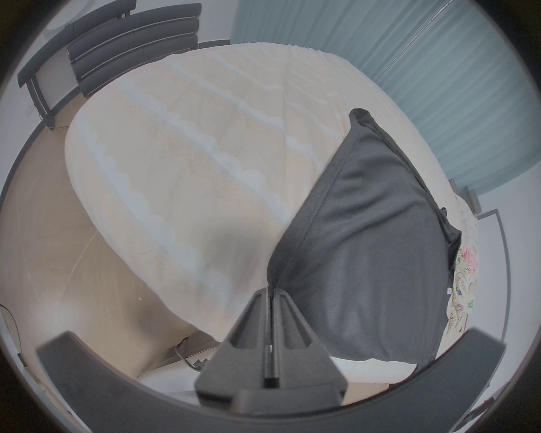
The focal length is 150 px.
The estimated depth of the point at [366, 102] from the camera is 32.9 centimetres.
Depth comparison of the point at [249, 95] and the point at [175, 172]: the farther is the point at [249, 95].
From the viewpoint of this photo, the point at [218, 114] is 13.4 centimetres away.
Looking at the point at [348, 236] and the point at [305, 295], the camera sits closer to the point at [305, 295].
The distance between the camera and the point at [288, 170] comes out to 13.8 centimetres.
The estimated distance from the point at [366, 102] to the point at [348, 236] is 48.3 centimetres.
